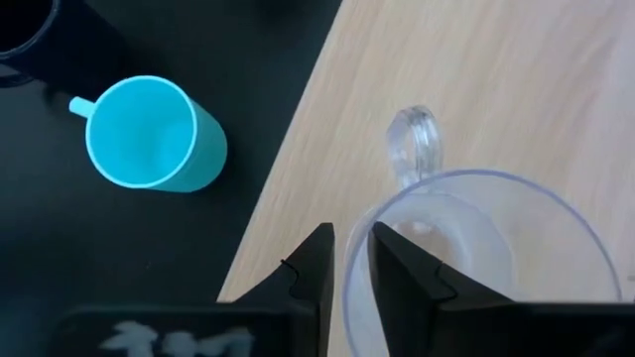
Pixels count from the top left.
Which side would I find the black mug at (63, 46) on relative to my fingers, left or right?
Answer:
left
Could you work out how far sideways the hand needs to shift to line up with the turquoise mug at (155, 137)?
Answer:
17.0 centimetres left
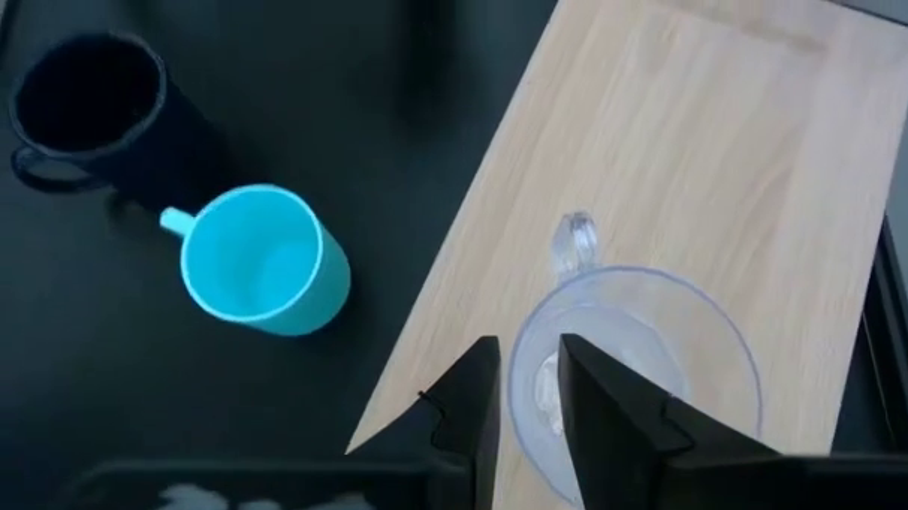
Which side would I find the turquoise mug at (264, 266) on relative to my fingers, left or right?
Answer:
left
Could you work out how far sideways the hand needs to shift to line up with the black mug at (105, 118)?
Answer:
30.3 centimetres left
